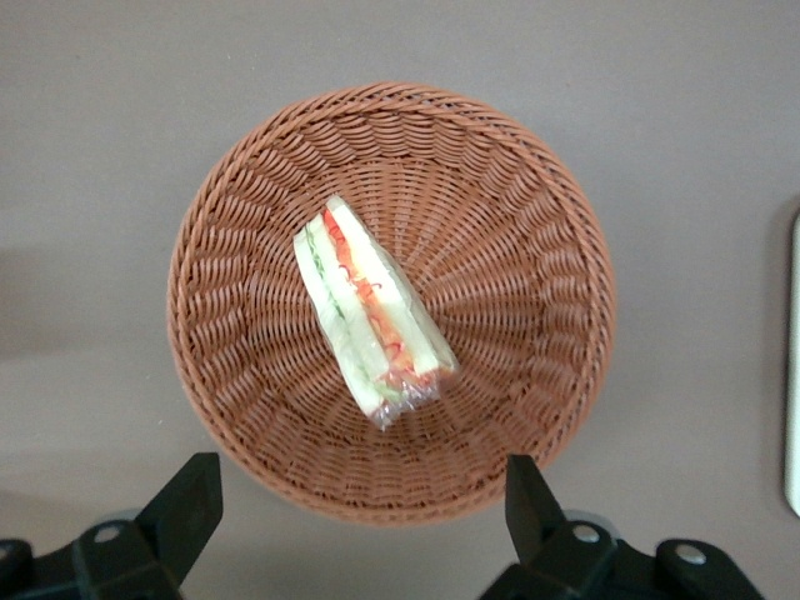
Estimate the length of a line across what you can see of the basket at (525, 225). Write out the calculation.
Physical size ≈ 29.3 cm
Edge pixels: (212, 434), (568, 174)
Size in the image = sqrt((568 - 212)^2 + (434 - 174)^2) = 441 px
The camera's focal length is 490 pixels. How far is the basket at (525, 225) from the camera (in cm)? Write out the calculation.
Depth = focal length * physical size / size in the image = 490 * 29.3 / 441 = 32.6 cm
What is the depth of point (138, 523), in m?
0.112
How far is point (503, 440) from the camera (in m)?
0.350
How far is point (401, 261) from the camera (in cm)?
34.8
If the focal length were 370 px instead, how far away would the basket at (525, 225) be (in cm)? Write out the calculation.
Depth = focal length * physical size / size in the image = 370 * 29.3 / 441 = 24.6 cm
